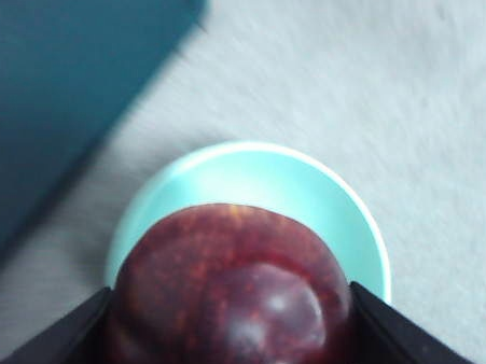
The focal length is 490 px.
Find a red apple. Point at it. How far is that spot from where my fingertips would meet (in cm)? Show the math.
Where the fingertips would meet: pixel (236, 299), depth ~ 12.3 cm
Red apple: pixel (230, 341), depth ~ 9.0 cm
Forward = object depth - fingertip depth = 9.0 - 12.3 = -3.3 cm
Right of the fingertips ~ -0.1 cm
Down from the fingertips ~ 0.0 cm
Straight-line distance = sqrt(forward**2 + right**2 + down**2) = sqrt((-3.3)**2 + (-0.1)**2 + 0.0**2) = 3.3 cm
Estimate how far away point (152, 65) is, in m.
0.299
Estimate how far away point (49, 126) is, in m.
0.280
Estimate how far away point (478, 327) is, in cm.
27.1
